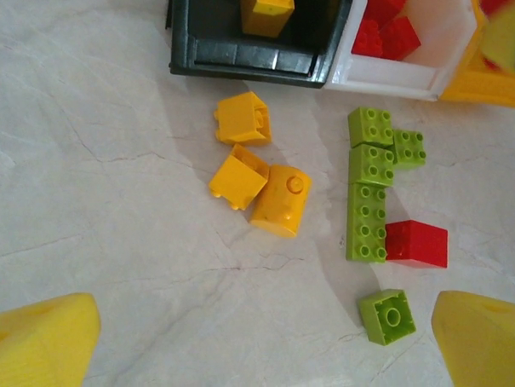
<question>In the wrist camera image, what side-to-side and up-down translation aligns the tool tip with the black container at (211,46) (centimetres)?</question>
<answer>left: 3.5 and up: 5.7</answer>
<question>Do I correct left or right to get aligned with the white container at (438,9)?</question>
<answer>right</answer>
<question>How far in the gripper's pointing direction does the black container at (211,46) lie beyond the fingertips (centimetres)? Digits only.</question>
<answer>17.7</answer>
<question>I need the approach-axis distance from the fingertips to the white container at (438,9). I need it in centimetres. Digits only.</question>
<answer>26.5</answer>
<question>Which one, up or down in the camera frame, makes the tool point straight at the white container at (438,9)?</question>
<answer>up</answer>
